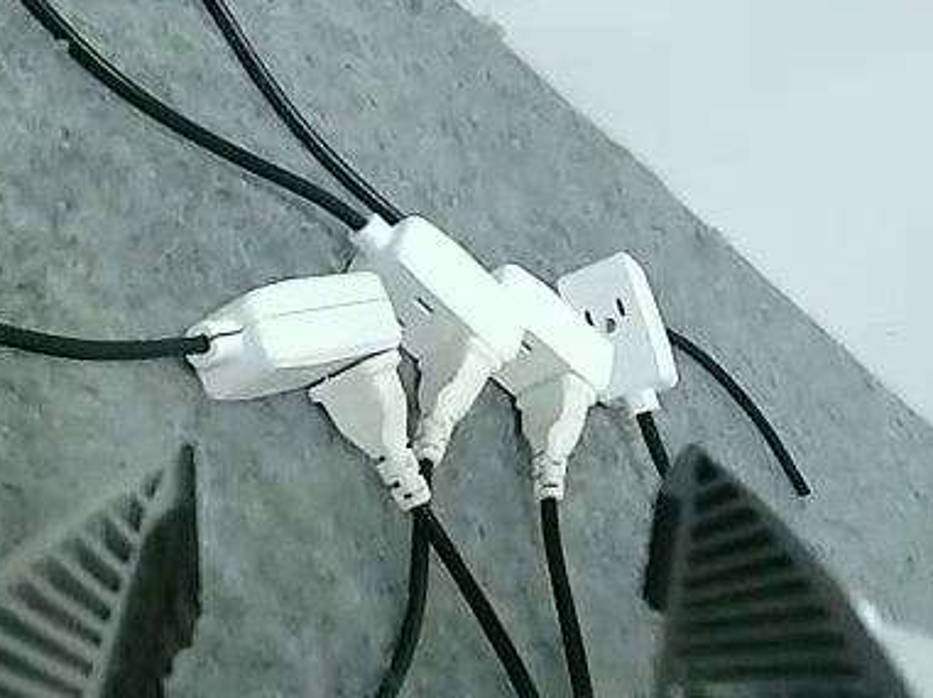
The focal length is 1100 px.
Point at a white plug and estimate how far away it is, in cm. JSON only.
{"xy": [608, 292], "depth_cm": 39.7}
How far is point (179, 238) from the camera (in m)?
0.28
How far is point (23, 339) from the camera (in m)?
0.22
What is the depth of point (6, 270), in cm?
23.9
